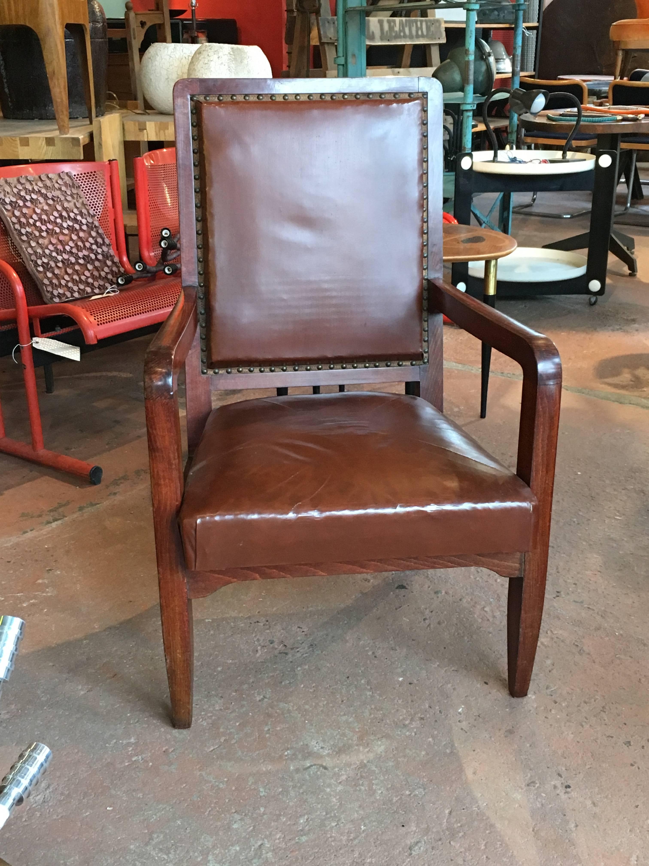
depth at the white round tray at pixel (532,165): 379 cm
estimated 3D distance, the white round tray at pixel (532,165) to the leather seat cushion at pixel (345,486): 195 cm
